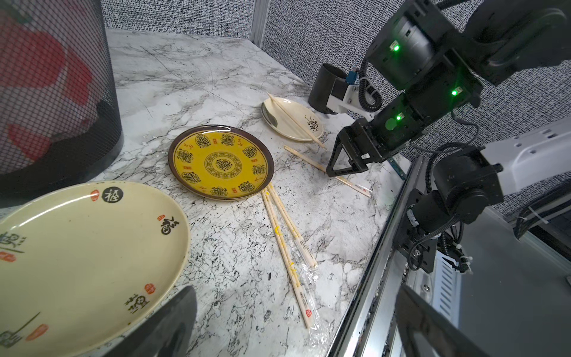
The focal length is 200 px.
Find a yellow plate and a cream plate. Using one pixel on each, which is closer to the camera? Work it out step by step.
Yellow plate: at (221, 161), depth ≈ 30.7 cm
Cream plate: at (274, 115), depth ≈ 44.5 cm
Compare the depths: 30.7 < 44.5
Answer: yellow plate
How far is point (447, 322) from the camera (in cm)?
6.3
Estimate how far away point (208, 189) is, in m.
0.27
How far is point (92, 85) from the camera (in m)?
0.20
